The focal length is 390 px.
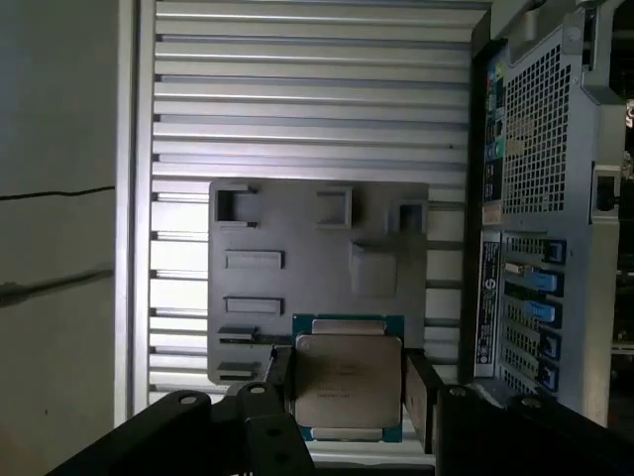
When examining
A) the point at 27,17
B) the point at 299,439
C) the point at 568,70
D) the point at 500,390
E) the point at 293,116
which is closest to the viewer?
the point at 299,439

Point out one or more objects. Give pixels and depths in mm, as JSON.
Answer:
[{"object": "cpu", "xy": [346, 367], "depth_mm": 157}]

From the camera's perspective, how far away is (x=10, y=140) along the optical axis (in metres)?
1.247

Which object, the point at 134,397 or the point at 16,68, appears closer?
the point at 134,397

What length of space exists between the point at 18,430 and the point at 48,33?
4.299 ft

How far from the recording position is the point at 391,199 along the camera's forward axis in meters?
0.389

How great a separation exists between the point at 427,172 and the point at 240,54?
0.727 ft

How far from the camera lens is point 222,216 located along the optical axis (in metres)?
0.367

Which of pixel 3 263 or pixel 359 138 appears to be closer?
pixel 359 138

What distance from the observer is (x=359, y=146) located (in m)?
0.391

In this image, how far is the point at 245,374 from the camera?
373mm

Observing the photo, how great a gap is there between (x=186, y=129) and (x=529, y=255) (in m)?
0.337

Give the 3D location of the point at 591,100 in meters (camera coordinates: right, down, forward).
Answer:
(0.157, -0.082, 0.222)

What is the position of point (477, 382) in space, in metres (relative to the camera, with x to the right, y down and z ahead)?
(0.153, 0.134, 0.373)

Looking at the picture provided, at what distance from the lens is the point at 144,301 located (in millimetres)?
403

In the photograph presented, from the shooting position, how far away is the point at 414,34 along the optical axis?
15.12 inches

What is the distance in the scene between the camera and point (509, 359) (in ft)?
1.151

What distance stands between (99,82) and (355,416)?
1417 mm
